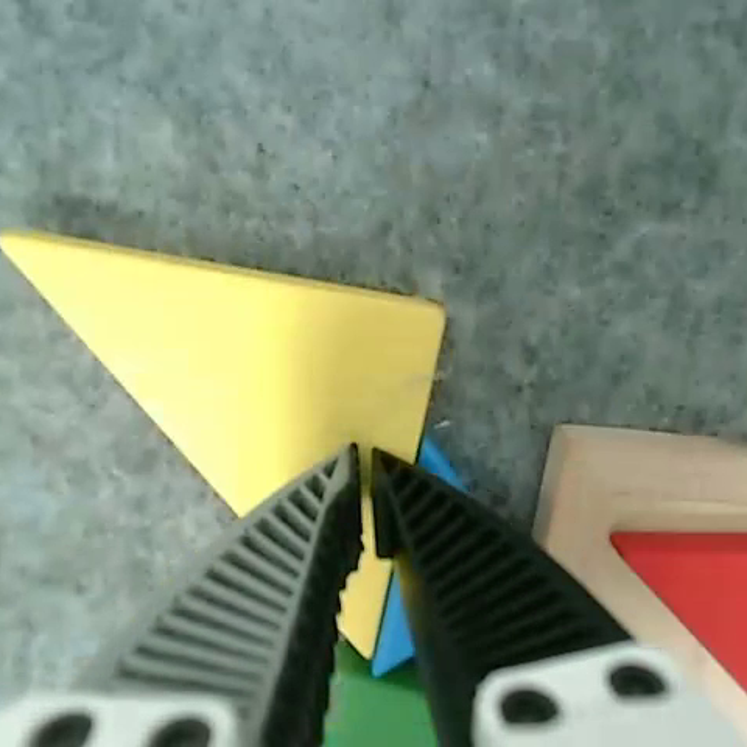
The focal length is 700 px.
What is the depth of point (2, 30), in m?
0.099
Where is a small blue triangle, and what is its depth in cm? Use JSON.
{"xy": [394, 646], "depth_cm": 13.2}
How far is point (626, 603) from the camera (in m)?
0.134
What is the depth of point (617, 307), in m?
0.115
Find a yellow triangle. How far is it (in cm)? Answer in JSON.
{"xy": [262, 372], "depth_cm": 11.5}
